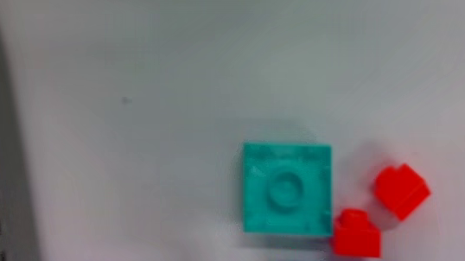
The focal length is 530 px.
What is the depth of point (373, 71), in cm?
20.1
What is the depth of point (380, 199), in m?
0.189
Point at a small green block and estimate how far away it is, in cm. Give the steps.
Pixel: (287, 176)
Opposite edges: (287, 144), (287, 233)
Span in the image = 233 - 144 = 89 px
Actual span ~ 3.2 cm
Depth = focal length * actual span / span in the image = 530 * 3.2 / 89 = 19.1 cm
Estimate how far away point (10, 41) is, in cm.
21.5
